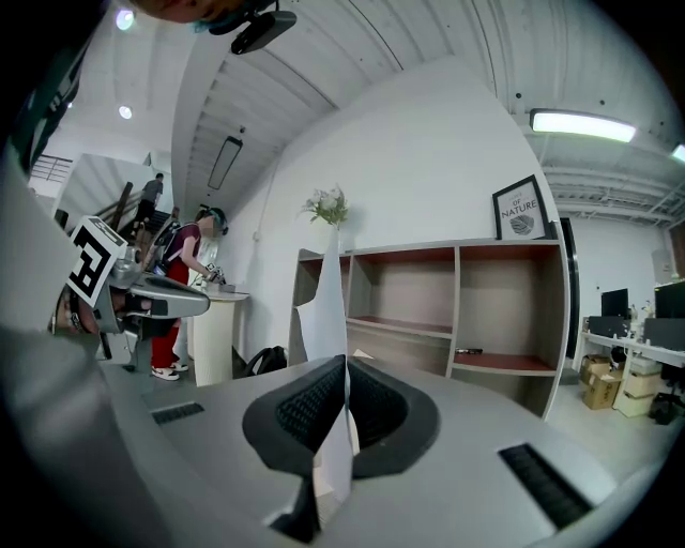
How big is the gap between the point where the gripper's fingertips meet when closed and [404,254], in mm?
430

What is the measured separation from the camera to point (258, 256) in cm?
142.5

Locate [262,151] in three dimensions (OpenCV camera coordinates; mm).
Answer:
(-1178, -1755, 1790)

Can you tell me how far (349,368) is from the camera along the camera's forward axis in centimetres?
9.7

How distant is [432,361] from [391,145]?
993 mm

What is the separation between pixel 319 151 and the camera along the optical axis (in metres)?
1.124

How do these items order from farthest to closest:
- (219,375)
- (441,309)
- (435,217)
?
(219,375)
(435,217)
(441,309)

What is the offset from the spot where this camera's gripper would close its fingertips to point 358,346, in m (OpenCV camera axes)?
(0.054, 0.234, 0.520)

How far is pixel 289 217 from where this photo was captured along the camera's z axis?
3.845ft

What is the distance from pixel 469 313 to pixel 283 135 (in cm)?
250.6

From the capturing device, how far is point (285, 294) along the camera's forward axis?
1021 mm

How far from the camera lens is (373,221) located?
0.690 meters

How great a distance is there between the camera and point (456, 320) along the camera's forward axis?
0.326m

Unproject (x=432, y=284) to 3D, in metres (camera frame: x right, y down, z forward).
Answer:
(0.286, 0.027, 0.496)

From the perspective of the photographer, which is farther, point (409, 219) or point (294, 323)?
point (294, 323)

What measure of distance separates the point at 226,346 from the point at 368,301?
114.4cm

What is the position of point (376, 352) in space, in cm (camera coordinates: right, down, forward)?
(11.3, 29.1, 57.2)

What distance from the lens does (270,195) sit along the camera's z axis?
1.572 meters

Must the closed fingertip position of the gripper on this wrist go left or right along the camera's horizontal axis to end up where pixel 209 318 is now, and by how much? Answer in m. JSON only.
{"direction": "left", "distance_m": 0.925}

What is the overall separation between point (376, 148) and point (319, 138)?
0.802m

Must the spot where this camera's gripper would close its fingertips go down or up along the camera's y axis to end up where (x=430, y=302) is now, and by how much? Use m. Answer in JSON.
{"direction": "down", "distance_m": 0.034}

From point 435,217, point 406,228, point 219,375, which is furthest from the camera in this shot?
point 219,375

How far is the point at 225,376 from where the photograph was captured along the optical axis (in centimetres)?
96.0

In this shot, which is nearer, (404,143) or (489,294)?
(489,294)

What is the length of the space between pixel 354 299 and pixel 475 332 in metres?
0.395

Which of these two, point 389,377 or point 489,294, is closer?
point 389,377

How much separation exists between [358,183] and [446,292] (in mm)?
683
